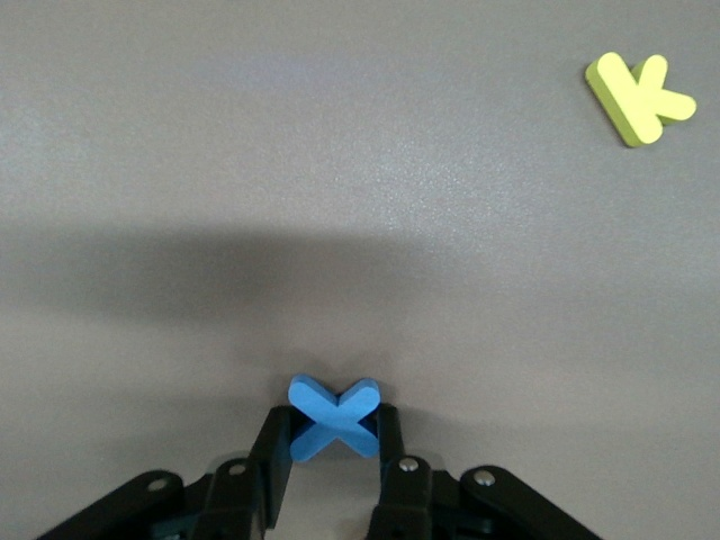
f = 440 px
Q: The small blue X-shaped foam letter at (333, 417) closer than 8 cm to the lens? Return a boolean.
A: false
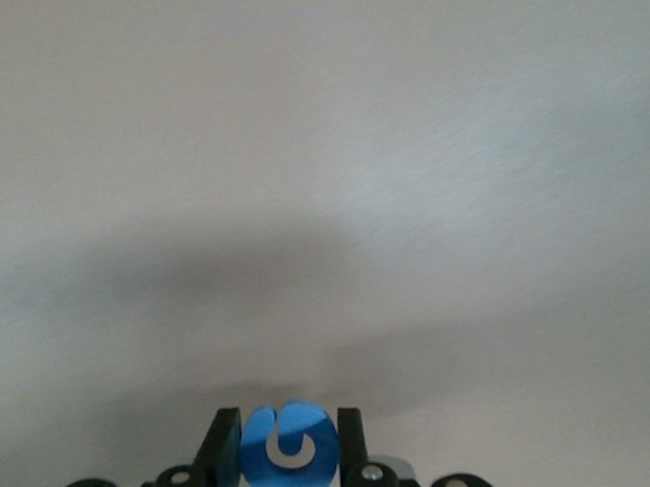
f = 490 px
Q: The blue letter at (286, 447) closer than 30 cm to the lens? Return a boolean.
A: true
